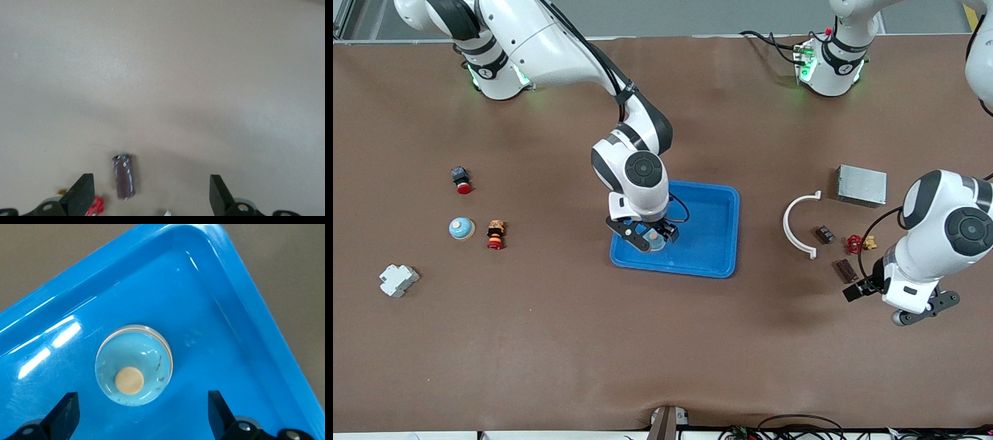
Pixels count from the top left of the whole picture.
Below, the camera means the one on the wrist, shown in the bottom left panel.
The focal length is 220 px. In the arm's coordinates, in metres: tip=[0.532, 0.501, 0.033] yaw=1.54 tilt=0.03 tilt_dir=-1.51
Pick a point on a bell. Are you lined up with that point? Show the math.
Bell: at (134, 364)
Going straight down, the gripper lands at: (143, 395)
Gap right in the image ≈ -0.006 m
Gap up in the image ≈ 0.024 m
Image right, in the arm's axes = (cos(yaw), sin(yaw)) = (cos(1.54), sin(1.54)) = (0.031, 1.000)
Image up, in the arm's axes = (-sin(yaw), cos(yaw)) = (-1.000, 0.031)
Move = gap right × image right + gap up × image up = -0.006 × (0.031, 1.000) + 0.024 × (-1.000, 0.031) = (-0.024, -0.005) m
Goal = tip + move = (0.532, 0.501) + (-0.024, -0.005) = (0.508, 0.496) m
Distance to move = √((-0.024)² + (-0.005)²) = 0.025 m
Lined up (within 0.02 m)? 0.025 ≥ 0.02, so no
